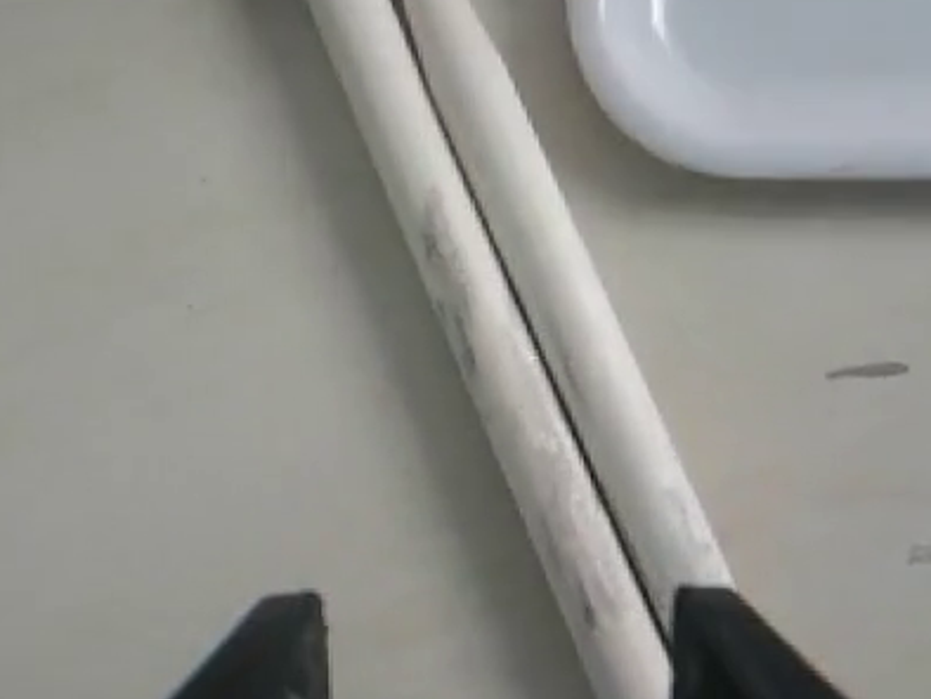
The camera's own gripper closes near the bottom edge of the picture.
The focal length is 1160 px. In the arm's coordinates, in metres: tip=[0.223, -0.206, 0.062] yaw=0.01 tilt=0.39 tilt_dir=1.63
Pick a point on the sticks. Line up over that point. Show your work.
Sticks: at (445, 251)
Spot straight below the gripper: (502, 564)
Offset right in the image ≈ -0.010 m
Offset up in the image ≈ 0.054 m
Image right, in the arm's axes = (cos(yaw), sin(yaw)) = (cos(0.01), sin(0.01)) = (1.000, 0.010)
Image up, in the arm's axes = (-sin(yaw), cos(yaw)) = (-0.010, 1.000)
Move = offset right * image right + offset up * image up = -0.010 * (1.000, 0.010) + 0.054 * (-0.010, 1.000) = (-0.011, 0.054) m
Target = tip + move = (0.223, -0.206) + (-0.011, 0.054) = (0.212, -0.152) m
Distance to move = sqrt((-0.011)^2 + 0.054^2) = 0.055 m
Lined up already (within 0.02 m)? 0.055 >= 0.02, so no
